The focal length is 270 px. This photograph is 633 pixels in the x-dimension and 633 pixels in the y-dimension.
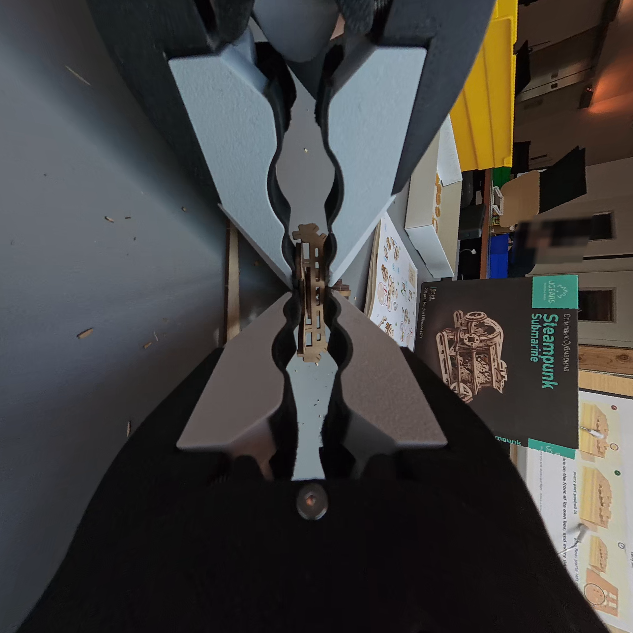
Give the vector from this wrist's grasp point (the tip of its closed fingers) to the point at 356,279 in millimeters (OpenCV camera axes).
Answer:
(37, -20, 81)

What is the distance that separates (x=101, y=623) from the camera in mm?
37

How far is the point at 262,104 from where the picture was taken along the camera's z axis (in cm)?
7.5

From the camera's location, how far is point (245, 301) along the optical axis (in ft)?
0.451

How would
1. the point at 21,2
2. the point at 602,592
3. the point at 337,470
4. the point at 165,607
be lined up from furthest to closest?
the point at 602,592 > the point at 337,470 > the point at 21,2 > the point at 165,607

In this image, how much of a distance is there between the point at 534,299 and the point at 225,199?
0.367 metres

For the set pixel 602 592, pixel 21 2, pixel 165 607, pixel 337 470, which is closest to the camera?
pixel 165 607

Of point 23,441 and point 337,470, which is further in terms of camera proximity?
point 337,470

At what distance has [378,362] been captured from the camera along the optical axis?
8.7cm

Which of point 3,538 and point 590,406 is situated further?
point 590,406

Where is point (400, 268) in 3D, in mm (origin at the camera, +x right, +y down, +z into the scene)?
(99, -56, 312)

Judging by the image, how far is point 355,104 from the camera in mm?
75

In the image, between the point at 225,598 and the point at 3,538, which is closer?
the point at 225,598

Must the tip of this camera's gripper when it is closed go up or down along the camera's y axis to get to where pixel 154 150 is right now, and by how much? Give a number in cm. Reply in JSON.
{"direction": "up", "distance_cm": 5.0}

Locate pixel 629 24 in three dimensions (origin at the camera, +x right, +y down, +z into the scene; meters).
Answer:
(4.958, -4.624, 4.211)

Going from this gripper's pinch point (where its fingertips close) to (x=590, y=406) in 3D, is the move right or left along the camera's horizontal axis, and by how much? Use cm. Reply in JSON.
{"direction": "right", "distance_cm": 40.2}

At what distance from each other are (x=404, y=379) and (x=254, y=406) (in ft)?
0.148

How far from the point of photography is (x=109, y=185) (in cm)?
9.0

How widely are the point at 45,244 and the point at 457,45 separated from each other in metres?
0.124

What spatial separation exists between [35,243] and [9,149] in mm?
25

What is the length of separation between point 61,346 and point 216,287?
0.058 metres

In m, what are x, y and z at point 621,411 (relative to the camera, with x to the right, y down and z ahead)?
(0.435, 0.135, 0.379)

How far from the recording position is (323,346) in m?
0.149

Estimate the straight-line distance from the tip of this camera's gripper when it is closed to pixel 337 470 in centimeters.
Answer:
13.5

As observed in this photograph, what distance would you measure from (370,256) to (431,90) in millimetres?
182

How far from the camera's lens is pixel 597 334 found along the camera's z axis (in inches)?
136.47

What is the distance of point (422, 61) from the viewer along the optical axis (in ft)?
0.224
